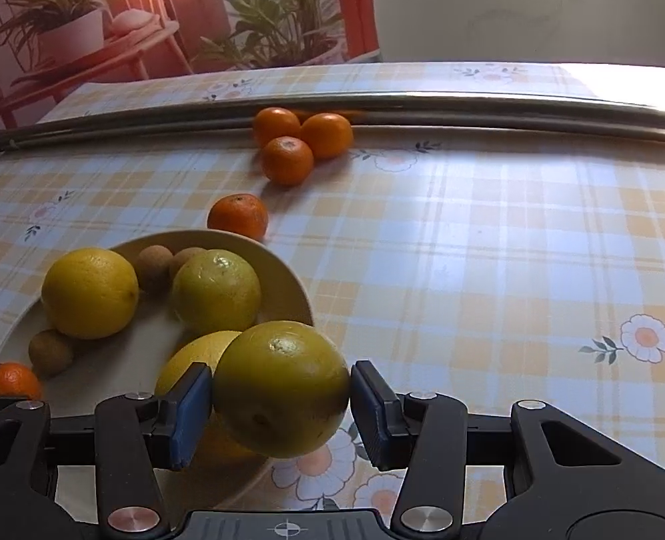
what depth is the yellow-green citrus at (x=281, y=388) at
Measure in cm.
13.1 cm
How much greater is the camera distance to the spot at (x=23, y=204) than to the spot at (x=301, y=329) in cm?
28.5 cm
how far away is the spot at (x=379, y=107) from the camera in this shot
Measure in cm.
38.5 cm
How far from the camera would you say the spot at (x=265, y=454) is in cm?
13.9 cm
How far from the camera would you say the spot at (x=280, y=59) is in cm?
111.5 cm
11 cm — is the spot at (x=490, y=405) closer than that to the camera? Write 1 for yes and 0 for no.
0
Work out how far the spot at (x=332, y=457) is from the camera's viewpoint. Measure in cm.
21.5 cm
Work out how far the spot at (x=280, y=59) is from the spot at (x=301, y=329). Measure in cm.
110.7 cm
